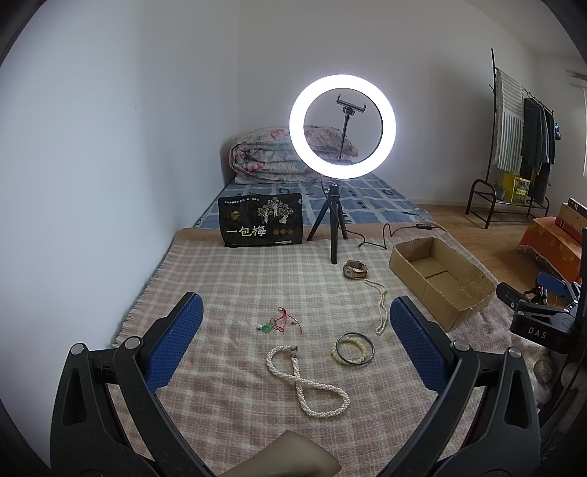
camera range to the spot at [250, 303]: 45 centimetres.
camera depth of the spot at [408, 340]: 9 centimetres.
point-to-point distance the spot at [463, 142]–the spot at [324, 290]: 221 centimetres.
